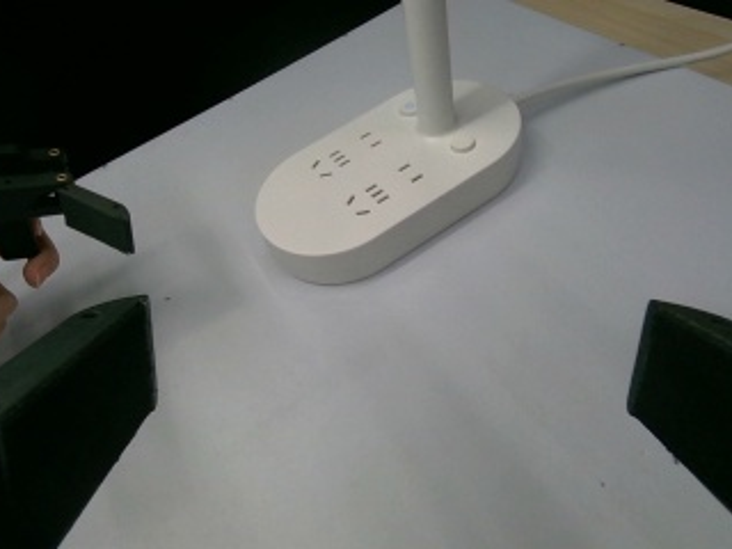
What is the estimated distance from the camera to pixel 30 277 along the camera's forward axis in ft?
0.850

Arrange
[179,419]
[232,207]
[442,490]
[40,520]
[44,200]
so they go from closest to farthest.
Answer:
1. [40,520]
2. [442,490]
3. [44,200]
4. [179,419]
5. [232,207]

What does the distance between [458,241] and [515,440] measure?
12.0 cm

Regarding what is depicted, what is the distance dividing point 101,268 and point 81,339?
324mm

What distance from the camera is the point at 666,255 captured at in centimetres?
26.5

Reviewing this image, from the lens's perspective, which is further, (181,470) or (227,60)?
(227,60)

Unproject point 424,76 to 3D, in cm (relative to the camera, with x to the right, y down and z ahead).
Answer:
(3.2, -11.1, 28.1)

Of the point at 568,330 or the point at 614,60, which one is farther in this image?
the point at 614,60

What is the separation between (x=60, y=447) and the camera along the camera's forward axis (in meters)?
0.063

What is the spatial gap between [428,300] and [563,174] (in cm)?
12.1

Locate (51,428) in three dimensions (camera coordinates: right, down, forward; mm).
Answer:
(-41, 20, 62)

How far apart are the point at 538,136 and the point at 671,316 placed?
0.281 m

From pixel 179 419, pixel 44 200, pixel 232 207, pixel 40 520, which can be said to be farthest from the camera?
pixel 232 207

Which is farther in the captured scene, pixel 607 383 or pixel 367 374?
pixel 367 374

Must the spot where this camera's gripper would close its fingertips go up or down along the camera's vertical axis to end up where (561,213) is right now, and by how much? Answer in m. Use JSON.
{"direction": "up", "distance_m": 0.042}

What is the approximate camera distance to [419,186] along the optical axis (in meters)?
0.293

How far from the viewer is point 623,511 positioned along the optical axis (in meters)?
0.203

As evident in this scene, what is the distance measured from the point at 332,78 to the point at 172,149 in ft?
0.507

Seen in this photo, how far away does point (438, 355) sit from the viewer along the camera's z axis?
261mm

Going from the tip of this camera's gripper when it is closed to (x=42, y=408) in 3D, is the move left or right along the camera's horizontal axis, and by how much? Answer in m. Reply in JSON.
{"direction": "left", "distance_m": 0.043}

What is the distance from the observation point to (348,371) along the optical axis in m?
0.266

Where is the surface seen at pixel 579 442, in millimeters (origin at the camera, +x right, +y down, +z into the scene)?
(93, 73, 221)

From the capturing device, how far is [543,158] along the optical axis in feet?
1.070

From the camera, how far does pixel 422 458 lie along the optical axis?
23.1 centimetres

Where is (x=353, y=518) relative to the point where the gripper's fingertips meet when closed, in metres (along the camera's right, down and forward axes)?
(-0.009, 0.103, 0.110)

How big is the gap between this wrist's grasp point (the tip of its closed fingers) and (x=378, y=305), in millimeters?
175

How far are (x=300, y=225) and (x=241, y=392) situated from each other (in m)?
0.102
